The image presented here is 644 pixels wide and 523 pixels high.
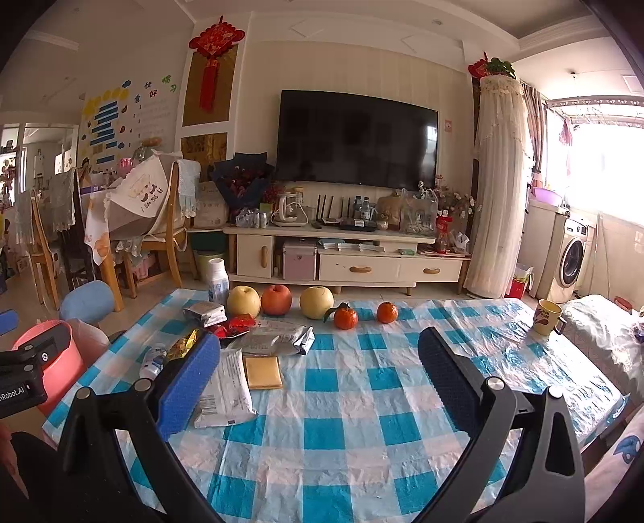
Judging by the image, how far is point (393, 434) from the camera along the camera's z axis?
0.917 ft

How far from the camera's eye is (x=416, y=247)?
5.467 ft

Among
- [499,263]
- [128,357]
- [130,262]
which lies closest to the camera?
[128,357]

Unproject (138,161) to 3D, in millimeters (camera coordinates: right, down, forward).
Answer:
(-1264, -713, 1282)

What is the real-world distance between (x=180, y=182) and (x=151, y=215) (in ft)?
0.86

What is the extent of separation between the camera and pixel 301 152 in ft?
5.38

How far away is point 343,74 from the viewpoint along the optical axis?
1.49 metres

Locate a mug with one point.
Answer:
[548, 317]

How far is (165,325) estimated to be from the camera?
486 millimetres

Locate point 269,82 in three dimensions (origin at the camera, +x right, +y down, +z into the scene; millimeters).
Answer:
(-377, -1381, 1492)

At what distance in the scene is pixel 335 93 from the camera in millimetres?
1496

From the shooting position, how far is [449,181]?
175.3 centimetres

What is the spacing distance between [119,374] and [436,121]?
224.5 cm

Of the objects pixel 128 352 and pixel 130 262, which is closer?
pixel 128 352

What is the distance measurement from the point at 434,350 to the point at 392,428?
293mm

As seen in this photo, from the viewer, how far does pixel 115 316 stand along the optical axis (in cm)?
115.3

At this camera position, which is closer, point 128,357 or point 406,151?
point 128,357

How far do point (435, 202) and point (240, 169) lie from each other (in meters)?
1.38
